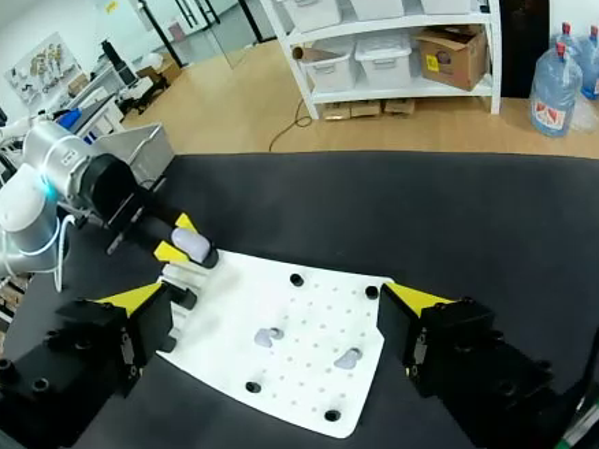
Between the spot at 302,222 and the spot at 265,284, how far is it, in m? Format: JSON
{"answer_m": 0.090}
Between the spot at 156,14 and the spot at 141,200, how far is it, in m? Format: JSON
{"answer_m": 4.380}
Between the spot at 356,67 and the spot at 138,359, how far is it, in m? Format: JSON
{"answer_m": 1.740}
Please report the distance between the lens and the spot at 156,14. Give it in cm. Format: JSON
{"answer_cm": 298.4}
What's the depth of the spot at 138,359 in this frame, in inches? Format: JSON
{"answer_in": 2.9}
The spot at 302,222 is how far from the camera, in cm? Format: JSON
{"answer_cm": 35.6}
